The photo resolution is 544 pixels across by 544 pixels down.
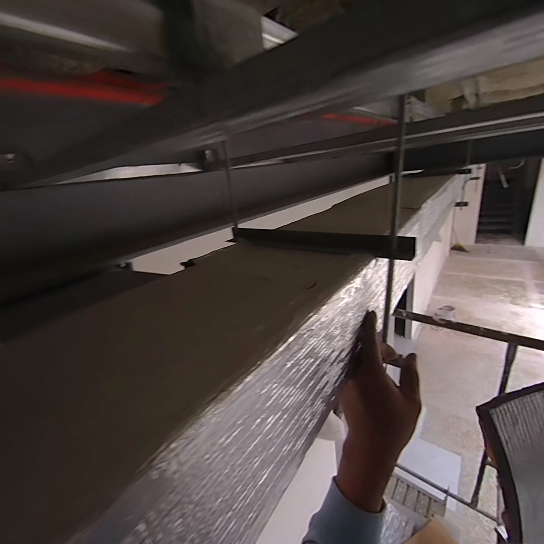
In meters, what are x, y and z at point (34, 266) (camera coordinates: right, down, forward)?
(-0.549, -0.014, 0.612)

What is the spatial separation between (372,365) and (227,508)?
0.216 meters

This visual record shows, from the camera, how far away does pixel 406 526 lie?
1.304 metres

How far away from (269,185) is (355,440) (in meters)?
0.658

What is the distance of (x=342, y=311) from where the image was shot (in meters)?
0.272

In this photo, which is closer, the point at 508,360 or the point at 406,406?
the point at 406,406

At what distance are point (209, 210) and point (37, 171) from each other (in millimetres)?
314

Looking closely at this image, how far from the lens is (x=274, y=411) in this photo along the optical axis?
193mm

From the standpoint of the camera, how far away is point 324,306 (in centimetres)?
23.0

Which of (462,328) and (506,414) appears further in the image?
(462,328)

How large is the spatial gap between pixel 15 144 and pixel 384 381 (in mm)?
667

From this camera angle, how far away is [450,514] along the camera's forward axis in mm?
1642

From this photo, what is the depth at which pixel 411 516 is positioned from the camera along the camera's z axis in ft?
4.426

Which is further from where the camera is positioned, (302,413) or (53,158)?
(53,158)

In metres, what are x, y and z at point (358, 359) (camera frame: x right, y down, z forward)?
(0.108, 0.109, 0.328)

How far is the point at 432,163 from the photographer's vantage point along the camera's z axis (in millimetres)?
1361

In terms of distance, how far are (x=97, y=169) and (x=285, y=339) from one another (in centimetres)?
56.1

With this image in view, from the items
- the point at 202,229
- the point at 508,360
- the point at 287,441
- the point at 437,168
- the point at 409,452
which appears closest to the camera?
the point at 287,441

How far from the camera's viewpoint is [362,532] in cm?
26.9

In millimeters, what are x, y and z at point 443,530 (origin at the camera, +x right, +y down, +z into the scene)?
(837, 1266, 1295)

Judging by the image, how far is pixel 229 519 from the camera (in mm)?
166

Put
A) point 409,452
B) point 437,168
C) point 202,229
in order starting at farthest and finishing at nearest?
point 409,452 > point 437,168 > point 202,229

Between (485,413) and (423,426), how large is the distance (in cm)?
240.9
